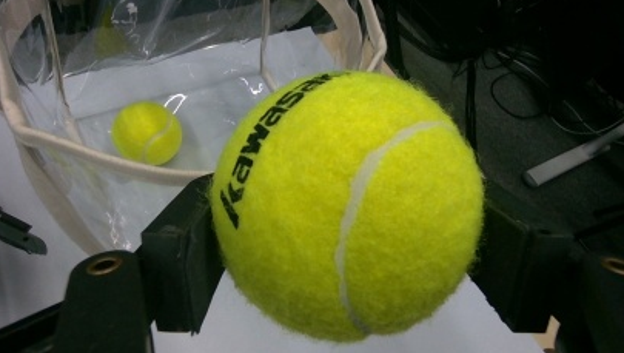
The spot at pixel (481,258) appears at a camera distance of 85 mm.
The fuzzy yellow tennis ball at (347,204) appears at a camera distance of 62 mm.
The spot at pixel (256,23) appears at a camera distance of 427 mm.
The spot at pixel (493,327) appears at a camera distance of 350 mm.
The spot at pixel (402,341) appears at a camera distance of 328 mm.
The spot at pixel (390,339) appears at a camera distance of 326 mm.
